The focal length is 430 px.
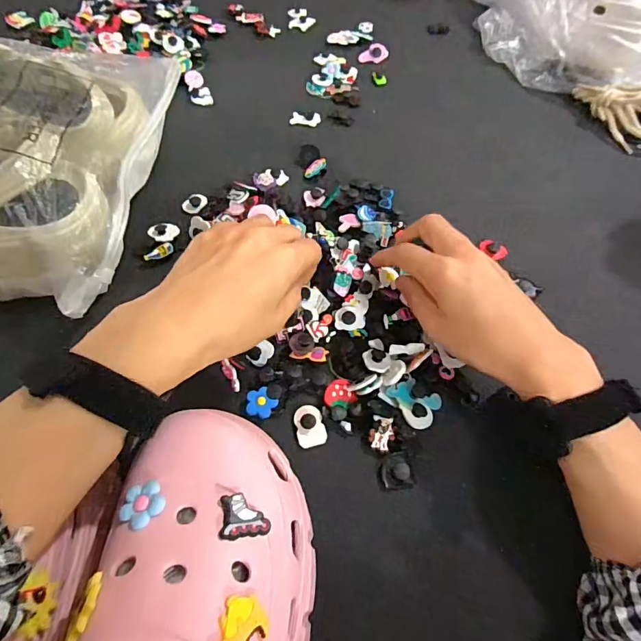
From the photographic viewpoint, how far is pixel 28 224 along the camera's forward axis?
31.3 cm

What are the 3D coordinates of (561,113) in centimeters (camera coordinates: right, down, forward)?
(28.9, -24.8, 51.2)

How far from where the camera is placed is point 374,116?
511 mm

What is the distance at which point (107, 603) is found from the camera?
18.7cm

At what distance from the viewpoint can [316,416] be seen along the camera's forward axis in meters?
0.327

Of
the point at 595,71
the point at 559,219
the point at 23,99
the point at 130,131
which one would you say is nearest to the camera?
the point at 23,99

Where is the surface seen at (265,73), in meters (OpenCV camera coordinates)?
(-0.070, -0.313, 0.543)

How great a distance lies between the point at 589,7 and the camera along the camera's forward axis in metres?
0.494

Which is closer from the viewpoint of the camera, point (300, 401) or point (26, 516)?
point (26, 516)

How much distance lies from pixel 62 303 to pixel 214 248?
0.156 m

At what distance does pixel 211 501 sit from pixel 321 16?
65.3 centimetres

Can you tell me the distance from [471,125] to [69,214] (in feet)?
1.451

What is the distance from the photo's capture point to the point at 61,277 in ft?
1.090

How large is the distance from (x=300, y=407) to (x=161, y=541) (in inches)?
5.64

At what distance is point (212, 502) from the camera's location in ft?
0.741

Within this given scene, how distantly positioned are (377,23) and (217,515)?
0.660 m

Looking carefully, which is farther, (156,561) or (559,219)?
(559,219)

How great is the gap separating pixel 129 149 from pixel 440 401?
0.353 meters

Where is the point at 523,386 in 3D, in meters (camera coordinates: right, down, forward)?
(0.124, 0.040, 0.262)

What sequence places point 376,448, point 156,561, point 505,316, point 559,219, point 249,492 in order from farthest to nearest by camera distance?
point 559,219 > point 376,448 > point 505,316 > point 249,492 > point 156,561

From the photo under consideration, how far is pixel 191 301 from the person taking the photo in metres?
0.235

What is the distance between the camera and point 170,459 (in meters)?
0.235

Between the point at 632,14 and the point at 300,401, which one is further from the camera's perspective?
the point at 632,14
